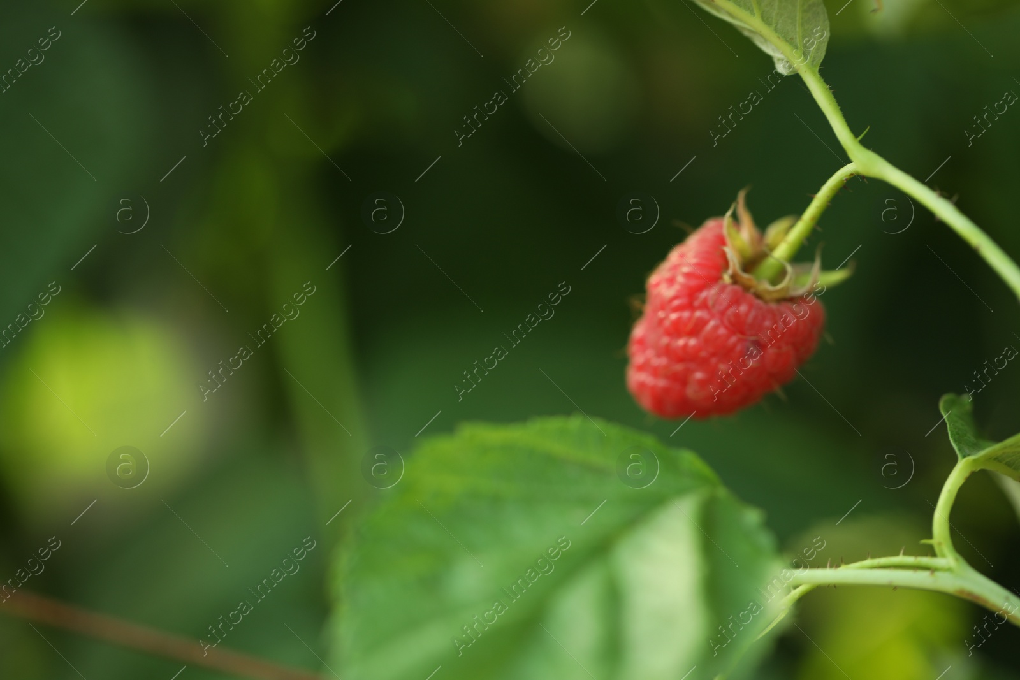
- Determine the distance from the calyx of berry near x=761, y=250 to the point at x=741, y=565. No need to be exact.
- The distance from the calyx of berry near x=761, y=250 to the point at x=741, y=565 is 38 mm.
- Let me know the depth of the curved stem near x=804, y=224. No need to be exact.
- Relative to the camera, the curved stem near x=804, y=224 sits at a depth of 113 mm.
- Along the viewing direction, how far away is the calyx of berry? No need to be exact.
- Looking through the camera, the calyx of berry is about 127 mm away.
- the depth at the ripe red raspberry? No need to be exact.
- The ripe red raspberry has a depth from the camera of 129 mm.
- what is distance of the point at x=779, y=273 to the camera
No need to be exact.
- The point at x=779, y=273 lies at roughly 126 mm from the camera.
- From where this photo was taken, how far away is the point at x=755, y=359? No need to be exact.
- The range from the camera to the point at x=755, y=359 is 126 mm.
